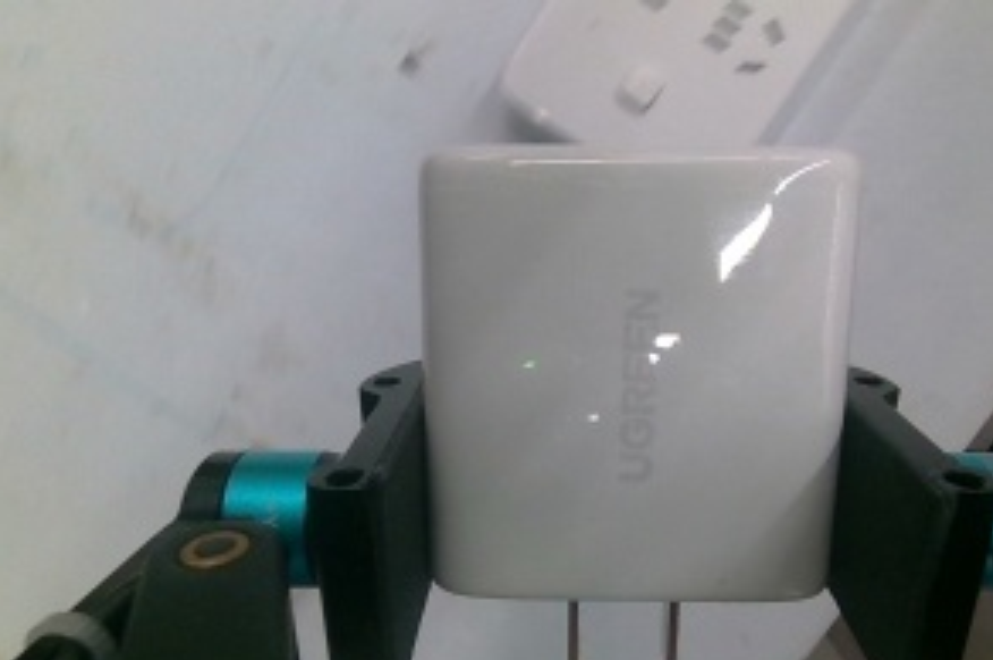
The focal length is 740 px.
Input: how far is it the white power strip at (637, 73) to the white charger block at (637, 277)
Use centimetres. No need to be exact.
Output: 19 centimetres
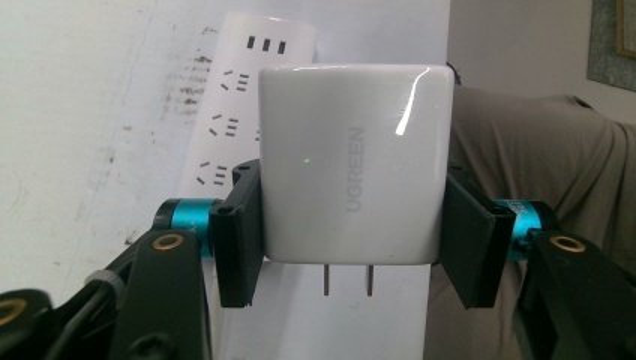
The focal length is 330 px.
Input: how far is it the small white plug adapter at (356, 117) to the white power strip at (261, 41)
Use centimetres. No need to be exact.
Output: 24 centimetres
